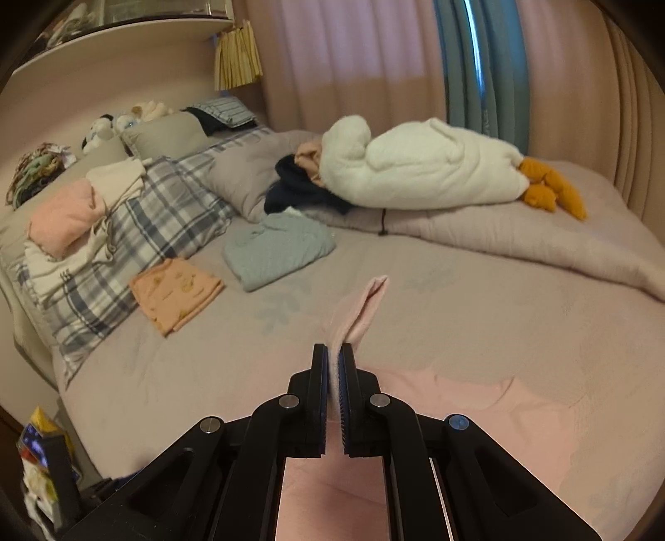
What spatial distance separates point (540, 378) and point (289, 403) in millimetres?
382

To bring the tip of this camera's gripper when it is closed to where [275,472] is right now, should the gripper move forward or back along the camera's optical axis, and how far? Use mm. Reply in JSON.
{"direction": "back", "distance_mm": 81}

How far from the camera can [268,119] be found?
1.277m

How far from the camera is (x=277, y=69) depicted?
3.394 feet

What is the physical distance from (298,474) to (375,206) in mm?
525

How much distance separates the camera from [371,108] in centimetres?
107.3

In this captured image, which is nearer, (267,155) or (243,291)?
(243,291)

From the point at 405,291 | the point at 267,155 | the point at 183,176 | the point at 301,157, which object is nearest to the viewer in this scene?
the point at 405,291

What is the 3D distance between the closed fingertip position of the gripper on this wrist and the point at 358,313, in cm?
2.6

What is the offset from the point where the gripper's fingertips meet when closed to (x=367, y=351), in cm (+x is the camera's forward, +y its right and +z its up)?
(23.8, 5.0, -5.9)

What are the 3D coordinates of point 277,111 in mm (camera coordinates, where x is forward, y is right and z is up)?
(1238, -322, 1032)

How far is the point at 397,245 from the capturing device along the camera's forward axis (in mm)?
565

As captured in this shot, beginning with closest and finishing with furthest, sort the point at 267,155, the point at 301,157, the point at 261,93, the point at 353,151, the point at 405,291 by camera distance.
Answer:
the point at 405,291, the point at 353,151, the point at 301,157, the point at 267,155, the point at 261,93

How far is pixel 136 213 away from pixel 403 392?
764mm

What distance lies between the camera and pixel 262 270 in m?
0.516

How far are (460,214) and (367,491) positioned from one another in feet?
1.790

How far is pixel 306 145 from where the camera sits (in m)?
0.579

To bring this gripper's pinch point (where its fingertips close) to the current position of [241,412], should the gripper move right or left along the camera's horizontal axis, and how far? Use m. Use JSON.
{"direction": "left", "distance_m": 0.128}

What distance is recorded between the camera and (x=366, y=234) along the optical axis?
0.619m

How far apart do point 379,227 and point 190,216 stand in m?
0.540

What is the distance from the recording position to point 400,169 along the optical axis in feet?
1.548

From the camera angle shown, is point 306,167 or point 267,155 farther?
point 267,155

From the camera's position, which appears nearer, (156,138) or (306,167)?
(306,167)

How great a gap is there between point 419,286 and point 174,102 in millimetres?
1435

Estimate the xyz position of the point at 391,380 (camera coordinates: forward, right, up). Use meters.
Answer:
(0.319, 0.078, -0.124)

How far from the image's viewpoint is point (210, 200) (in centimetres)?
76.3

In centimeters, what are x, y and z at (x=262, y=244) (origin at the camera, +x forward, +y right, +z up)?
(58.9, -16.6, 10.1)
